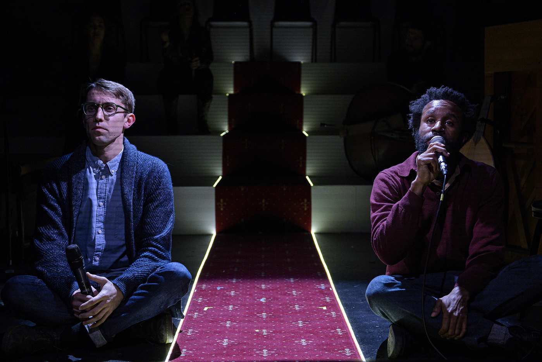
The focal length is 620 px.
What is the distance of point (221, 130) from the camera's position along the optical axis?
5.12 m

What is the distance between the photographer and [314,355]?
6.93ft

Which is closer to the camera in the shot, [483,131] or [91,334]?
[91,334]

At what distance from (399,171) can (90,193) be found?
1.10m

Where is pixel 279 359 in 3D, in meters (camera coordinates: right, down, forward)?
(0.03, 0.60, 2.09)

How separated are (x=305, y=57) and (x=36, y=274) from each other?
4.20 meters

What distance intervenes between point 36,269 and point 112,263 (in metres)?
0.26

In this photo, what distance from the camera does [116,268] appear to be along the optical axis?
7.32 ft

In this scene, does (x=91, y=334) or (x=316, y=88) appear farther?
(x=316, y=88)

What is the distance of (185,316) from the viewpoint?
2.57 metres

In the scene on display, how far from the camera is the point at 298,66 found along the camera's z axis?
5.38m

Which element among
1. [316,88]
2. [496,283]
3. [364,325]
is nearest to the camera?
[496,283]

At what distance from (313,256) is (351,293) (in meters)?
0.69

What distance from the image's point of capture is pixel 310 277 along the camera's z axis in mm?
3156

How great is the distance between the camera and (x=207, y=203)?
13.7 feet

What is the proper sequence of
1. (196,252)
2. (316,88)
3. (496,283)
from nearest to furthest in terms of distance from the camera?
(496,283), (196,252), (316,88)

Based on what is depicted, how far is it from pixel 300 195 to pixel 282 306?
1.61 m

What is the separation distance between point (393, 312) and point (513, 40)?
1708 millimetres

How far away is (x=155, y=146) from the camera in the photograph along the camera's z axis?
15.2 ft

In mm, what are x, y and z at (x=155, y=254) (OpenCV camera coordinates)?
(-411, 259, 2195)

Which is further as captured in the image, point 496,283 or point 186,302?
point 186,302

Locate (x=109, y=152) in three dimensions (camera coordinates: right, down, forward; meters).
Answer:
(-0.59, -0.10, 2.26)

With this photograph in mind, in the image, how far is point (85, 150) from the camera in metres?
2.28
